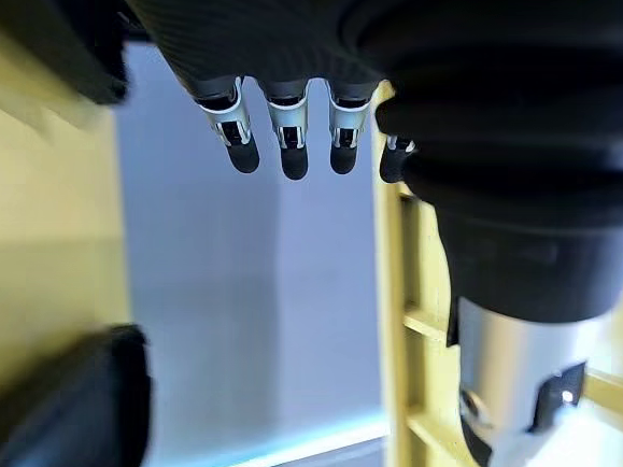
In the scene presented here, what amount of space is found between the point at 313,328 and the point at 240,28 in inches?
30.83

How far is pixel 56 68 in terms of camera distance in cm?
26.3

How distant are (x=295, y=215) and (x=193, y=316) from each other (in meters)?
0.317

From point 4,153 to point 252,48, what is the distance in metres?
0.214

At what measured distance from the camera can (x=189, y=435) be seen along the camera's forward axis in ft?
2.435

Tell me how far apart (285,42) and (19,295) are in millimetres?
234

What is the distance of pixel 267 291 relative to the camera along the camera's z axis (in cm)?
76.7

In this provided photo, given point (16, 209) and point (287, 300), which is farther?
point (287, 300)

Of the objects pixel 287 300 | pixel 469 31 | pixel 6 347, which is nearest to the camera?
pixel 469 31

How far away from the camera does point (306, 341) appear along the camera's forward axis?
803 millimetres

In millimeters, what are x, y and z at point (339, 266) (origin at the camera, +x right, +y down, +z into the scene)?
(68, 81, 815)

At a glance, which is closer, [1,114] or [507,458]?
[507,458]

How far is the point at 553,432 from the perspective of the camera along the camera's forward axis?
0.246 ft

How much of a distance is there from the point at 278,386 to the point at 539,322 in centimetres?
82.2

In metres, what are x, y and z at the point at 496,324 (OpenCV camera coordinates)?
(0.036, 0.018, 0.065)

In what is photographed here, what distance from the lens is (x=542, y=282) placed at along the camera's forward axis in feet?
0.195

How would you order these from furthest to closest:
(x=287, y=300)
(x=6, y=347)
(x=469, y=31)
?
(x=287, y=300) > (x=6, y=347) > (x=469, y=31)

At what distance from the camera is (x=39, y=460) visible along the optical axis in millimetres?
159

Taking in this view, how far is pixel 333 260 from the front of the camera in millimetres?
809

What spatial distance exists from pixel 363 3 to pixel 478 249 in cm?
5.2

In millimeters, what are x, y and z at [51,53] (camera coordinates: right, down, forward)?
(-180, -124, 239)

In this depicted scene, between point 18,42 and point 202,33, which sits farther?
point 18,42

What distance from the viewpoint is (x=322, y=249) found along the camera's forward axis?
0.799 m
